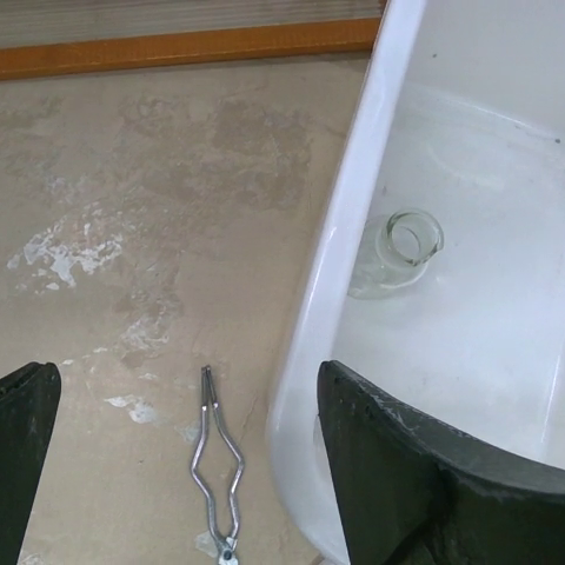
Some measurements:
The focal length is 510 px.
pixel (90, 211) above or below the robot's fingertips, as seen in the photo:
above
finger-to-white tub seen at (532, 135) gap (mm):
372
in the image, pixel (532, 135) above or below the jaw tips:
above
